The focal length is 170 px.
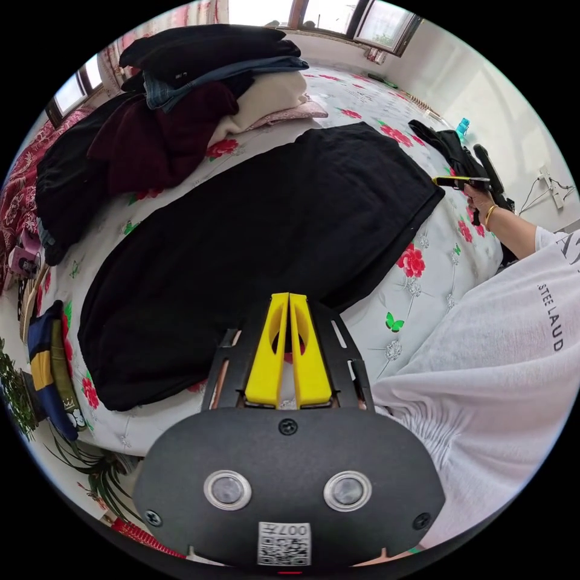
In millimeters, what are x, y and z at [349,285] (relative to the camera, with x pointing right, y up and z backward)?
(122, 18, -349)

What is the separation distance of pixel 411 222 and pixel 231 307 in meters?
0.518

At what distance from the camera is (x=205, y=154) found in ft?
1.244

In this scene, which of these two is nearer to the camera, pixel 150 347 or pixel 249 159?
pixel 150 347

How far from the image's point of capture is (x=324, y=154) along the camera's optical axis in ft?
1.294

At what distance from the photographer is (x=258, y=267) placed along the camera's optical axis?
34.1cm

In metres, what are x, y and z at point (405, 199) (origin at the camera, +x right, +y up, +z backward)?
(0.336, 0.280, -0.387)

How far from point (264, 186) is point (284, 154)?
0.147 meters

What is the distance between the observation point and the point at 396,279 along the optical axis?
0.364 metres

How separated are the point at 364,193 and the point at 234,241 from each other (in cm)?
35.3

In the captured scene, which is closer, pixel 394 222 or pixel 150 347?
pixel 150 347

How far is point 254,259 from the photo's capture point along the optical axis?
342 mm

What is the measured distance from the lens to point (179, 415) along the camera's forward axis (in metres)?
0.275

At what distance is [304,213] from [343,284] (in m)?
0.184

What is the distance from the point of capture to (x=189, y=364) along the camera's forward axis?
0.951ft

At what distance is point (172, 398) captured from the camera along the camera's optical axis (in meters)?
0.282

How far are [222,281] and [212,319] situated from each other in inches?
3.20

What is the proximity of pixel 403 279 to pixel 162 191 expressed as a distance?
719 millimetres

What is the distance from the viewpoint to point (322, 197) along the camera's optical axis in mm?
371

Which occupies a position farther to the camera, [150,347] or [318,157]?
[318,157]

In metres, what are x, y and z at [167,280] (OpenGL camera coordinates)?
(-0.285, 0.030, -0.321)
